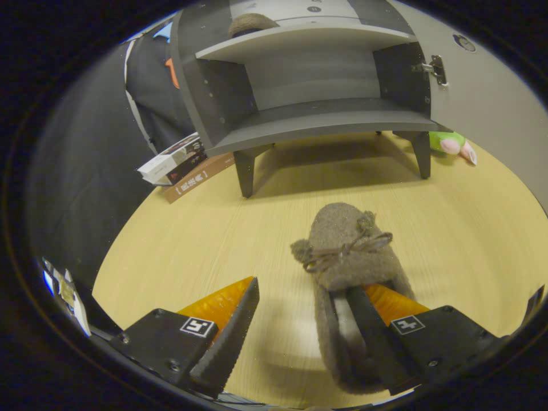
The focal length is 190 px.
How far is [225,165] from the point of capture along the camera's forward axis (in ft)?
0.690

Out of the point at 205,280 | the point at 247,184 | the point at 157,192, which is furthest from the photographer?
the point at 157,192

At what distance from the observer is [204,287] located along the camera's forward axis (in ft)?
0.310

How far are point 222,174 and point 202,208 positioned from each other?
0.062 meters

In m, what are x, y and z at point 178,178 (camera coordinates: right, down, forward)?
(-0.103, -0.033, 0.181)

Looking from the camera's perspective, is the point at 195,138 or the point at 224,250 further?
the point at 195,138

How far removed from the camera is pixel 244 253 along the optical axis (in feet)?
0.357

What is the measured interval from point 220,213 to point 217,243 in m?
0.033

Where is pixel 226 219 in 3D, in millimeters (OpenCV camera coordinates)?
(-36, 12, 139)

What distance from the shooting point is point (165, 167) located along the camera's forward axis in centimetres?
16.0

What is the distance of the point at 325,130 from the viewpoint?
91 mm

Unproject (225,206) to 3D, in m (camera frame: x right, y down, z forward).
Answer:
(-0.040, 0.001, 0.152)

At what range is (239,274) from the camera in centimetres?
9.7

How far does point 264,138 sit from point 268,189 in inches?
2.45

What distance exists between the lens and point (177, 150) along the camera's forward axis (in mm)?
167

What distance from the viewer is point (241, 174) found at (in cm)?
14.1

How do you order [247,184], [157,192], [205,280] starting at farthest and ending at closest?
[157,192] → [247,184] → [205,280]

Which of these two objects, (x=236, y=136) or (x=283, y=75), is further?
(x=283, y=75)

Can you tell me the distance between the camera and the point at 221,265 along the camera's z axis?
10.5cm

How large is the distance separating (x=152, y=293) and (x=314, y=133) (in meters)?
0.160

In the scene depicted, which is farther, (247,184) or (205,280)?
(247,184)

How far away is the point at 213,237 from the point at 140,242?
0.317 feet

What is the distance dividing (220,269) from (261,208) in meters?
0.059
